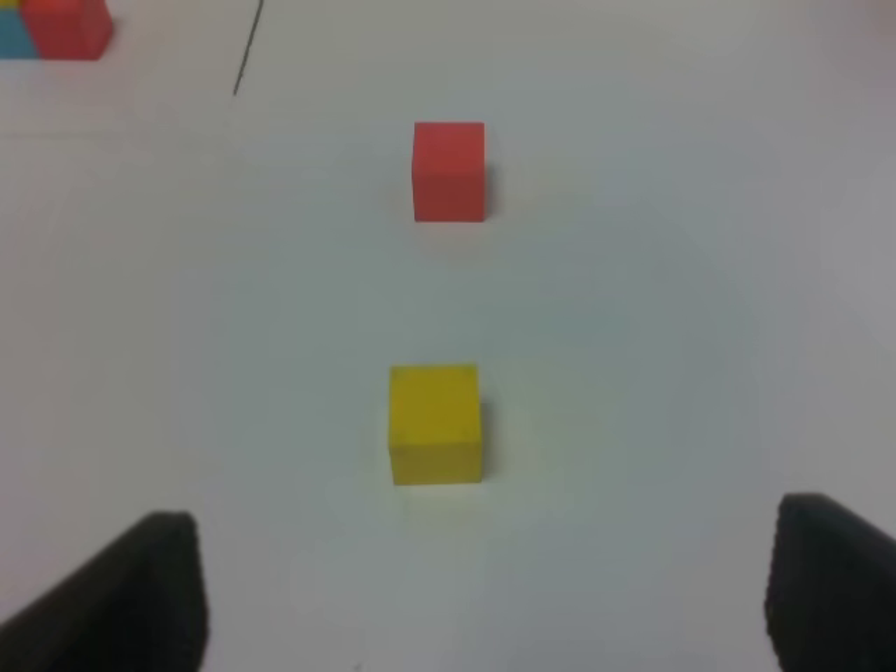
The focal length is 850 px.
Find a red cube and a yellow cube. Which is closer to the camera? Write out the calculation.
Red cube: pixel (450, 150), depth ~ 47.2 cm
Yellow cube: pixel (434, 399), depth ~ 38.0 cm
Comparison: 38.0 < 47.2
Answer: yellow cube
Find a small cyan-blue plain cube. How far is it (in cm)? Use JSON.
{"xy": [17, 45], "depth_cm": 57.2}
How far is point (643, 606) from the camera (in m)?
0.36
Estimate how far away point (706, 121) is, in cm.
55.3
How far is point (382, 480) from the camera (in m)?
0.40
